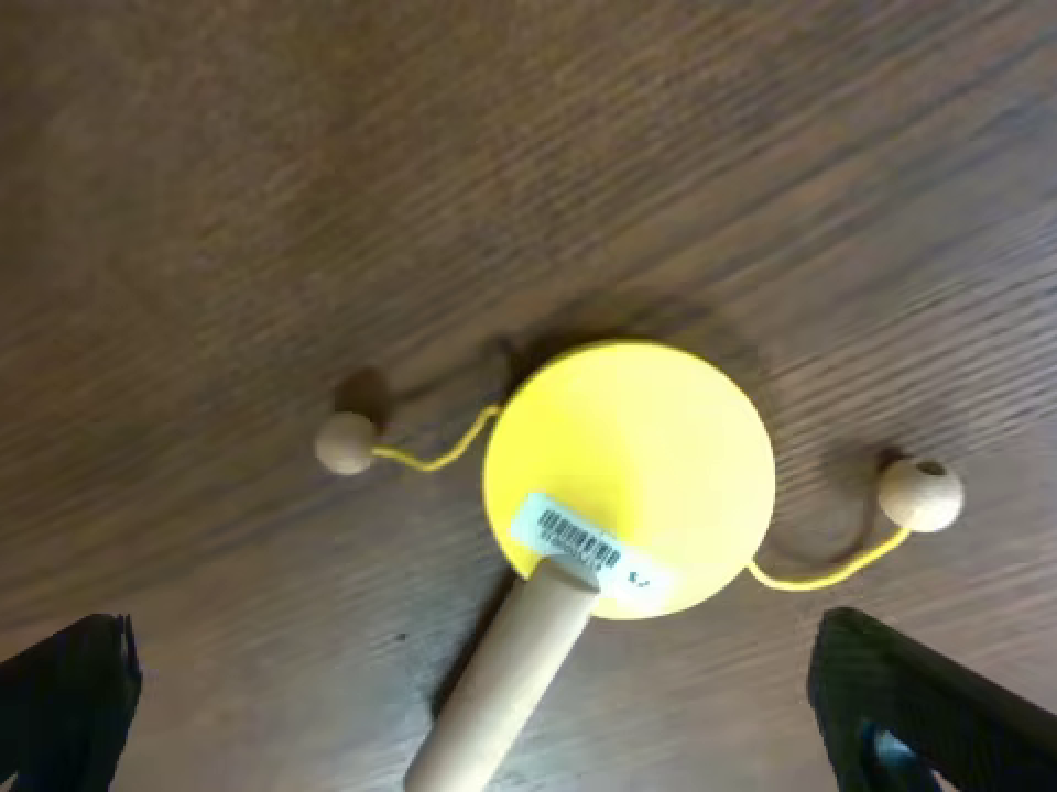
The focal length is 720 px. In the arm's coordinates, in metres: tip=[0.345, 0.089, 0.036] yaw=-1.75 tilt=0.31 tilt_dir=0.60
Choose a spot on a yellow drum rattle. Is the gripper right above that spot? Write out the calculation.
Yellow drum rattle: at (630, 504)
Spot straight below the gripper: (514, 545)
Gap right in the image ≈ 0.020 m
Gap up in the image ≈ 0.009 m
Image right, in the arm's axes = (cos(yaw), sin(yaw)) = (cos(-1.75), sin(-1.75)) = (-0.178, -0.984)
Image up, in the arm's axes = (-sin(yaw), cos(yaw)) = (0.984, -0.178)
Move = gap right × image right + gap up × image up = 0.020 × (-0.178, -0.984) + 0.009 × (0.984, -0.178) = (0.005, -0.021) m
New position = tip + move = (0.345, 0.089) + (0.005, -0.021) = (0.350, 0.068) m
Distance to move = √(0.005² + (-0.021)²) = 0.022 m
Lined up (within 0.02 m)? 0.022 ≥ 0.02, so no
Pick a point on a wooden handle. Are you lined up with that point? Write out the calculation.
Wooden handle: at (509, 683)
Spot straight below the gripper: (514, 545)
Gap right in the image ≈ 0.000 m
Gap up in the image ≈ -0.026 m
Image right, in the arm's axes = (cos(yaw), sin(yaw)) = (cos(-1.75), sin(-1.75)) = (-0.178, -0.984)
Image up, in the arm's axes = (-sin(yaw), cos(yaw)) = (0.984, -0.178)
Move = gap right × image right + gap up × image up = 0.000 × (-0.178, -0.984) + (-0.026) × (0.984, -0.178) = (-0.026, 0.005) m
New position = tip + move = (0.345, 0.089) + (-0.026, 0.005) = (0.319, 0.094) m
Distance to move = √((-0.026)² + 0.005²) = 0.026 m
Lined up (within 0.02 m)? 0.026 ≥ 0.02, so no
